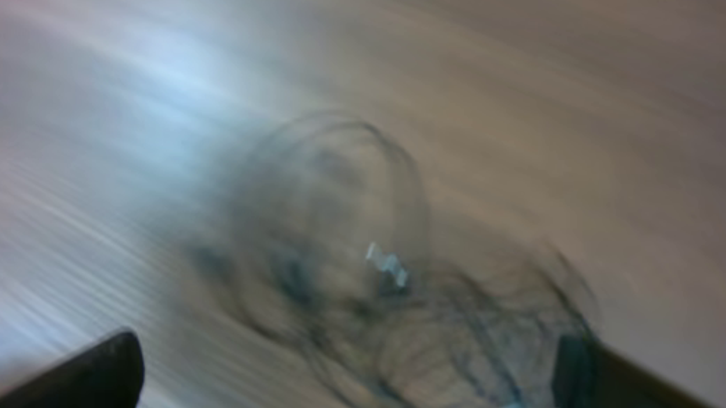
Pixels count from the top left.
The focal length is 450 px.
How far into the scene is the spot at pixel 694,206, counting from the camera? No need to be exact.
34 cm

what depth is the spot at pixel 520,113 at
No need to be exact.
36 cm

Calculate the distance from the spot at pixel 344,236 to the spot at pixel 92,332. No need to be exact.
21 cm

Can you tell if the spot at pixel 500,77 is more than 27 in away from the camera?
No

